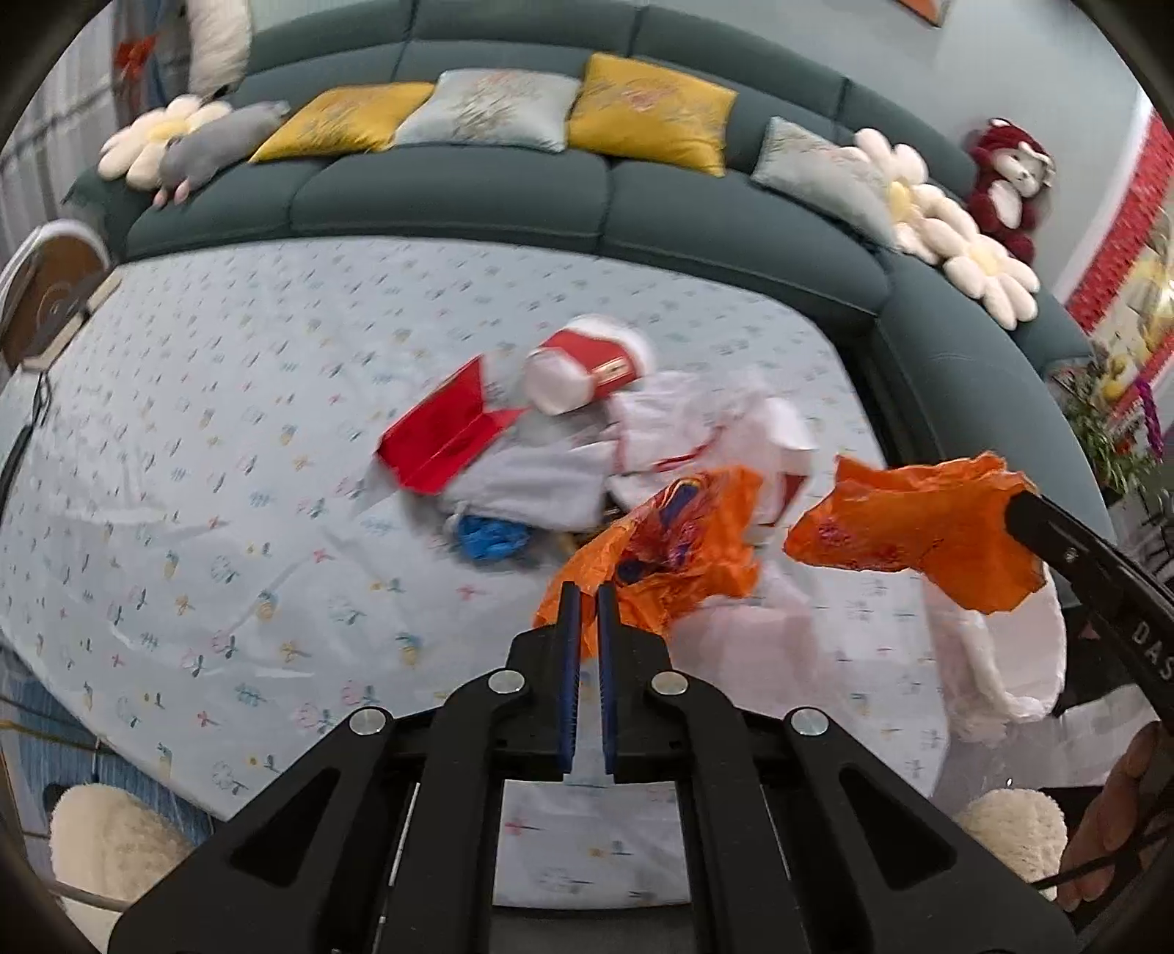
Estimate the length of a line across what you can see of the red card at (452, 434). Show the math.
Physical span ≈ 4.9 cm
Endpoints: (424, 400), (473, 459)
Span in pixels = √((473 - 424)² + (459 - 400)²) = 77 px
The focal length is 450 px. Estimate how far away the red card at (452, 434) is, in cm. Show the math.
Distance from the camera = focal length · physical span / span in pixels = 450 · 4.9 / 77 = 28.6 cm
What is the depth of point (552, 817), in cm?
18.4
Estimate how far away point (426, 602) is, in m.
0.241
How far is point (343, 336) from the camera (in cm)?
35.4
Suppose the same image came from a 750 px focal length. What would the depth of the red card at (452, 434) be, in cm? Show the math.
Distance from the camera = focal length · physical span / span in pixels = 750 · 4.9 / 77 = 47.7 cm
